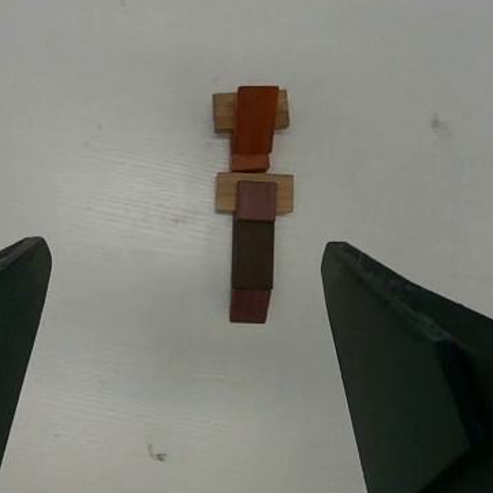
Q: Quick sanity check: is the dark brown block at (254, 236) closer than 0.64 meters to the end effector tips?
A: Yes.
